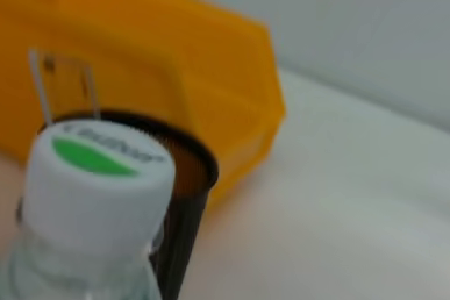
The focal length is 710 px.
Operator: Could you tell me whether the bottle cap at (100, 177) would fit into a gap 6 cm wide? True or false?
Robot: true
Operator: Could you estimate how far the bottle cap at (100, 177) is from the camera (cm)?
Robot: 14.6
